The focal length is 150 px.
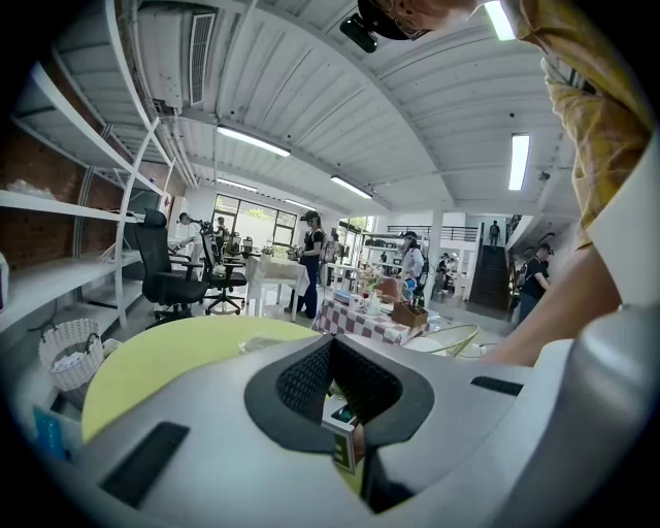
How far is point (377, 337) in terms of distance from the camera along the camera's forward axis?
81.5 centimetres

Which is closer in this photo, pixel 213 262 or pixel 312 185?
pixel 213 262

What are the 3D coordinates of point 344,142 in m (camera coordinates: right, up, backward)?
(0.231, 2.142, -2.394)

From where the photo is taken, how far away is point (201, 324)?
1.227 ft

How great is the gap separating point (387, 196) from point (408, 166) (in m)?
1.618

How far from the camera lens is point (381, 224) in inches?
202.34

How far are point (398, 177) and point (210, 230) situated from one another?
378.8 cm

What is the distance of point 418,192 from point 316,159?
2658 mm

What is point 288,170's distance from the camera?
3.727 metres

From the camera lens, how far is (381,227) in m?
5.152

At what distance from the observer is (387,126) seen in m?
1.810

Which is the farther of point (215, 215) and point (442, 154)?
point (215, 215)

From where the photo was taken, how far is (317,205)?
536.1 cm

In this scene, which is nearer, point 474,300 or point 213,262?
point 213,262

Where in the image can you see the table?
(155, 355)

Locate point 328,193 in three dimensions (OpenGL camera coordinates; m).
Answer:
(-0.117, 2.255, -4.849)

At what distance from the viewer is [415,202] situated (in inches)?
165.14

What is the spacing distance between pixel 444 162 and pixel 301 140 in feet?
8.728
